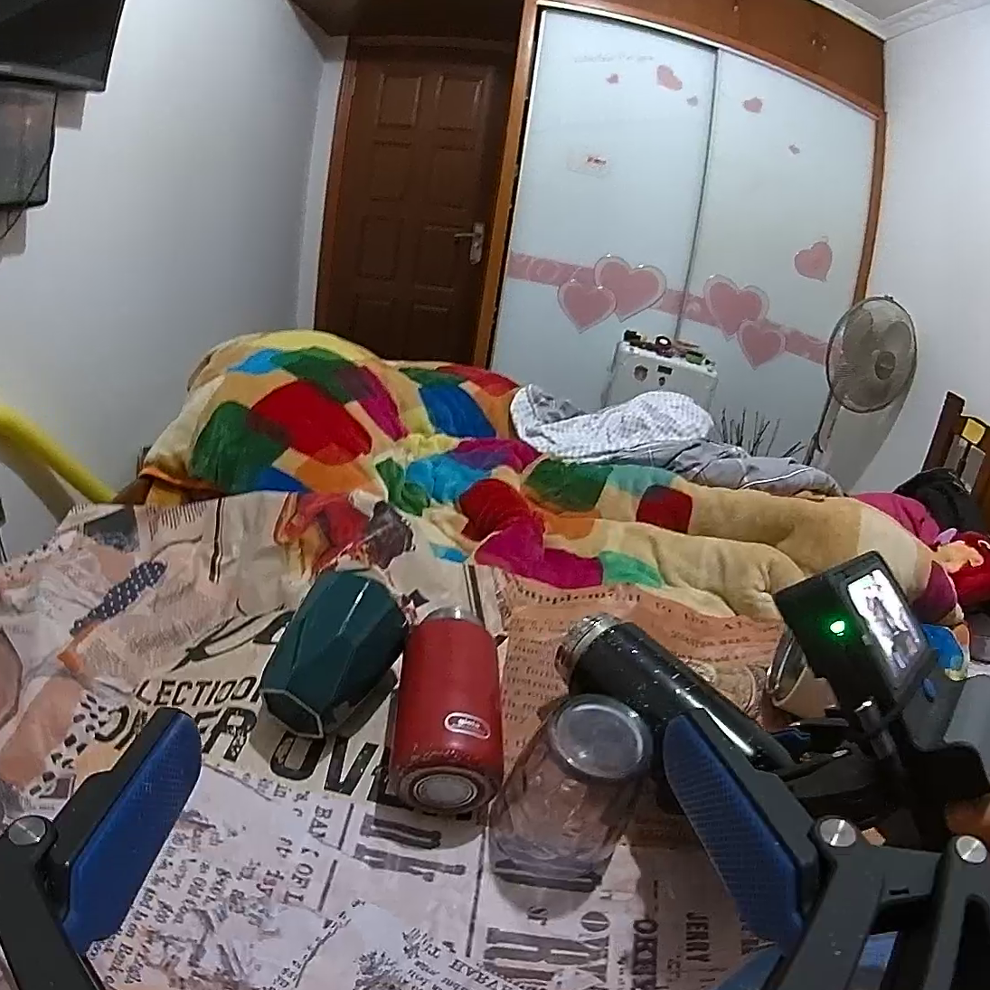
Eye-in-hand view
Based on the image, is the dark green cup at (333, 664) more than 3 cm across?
yes
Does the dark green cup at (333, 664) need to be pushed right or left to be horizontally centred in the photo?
right
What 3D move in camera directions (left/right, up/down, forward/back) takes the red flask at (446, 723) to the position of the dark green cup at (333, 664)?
left 6.2 cm, then up 2.2 cm, then forward 3.7 cm
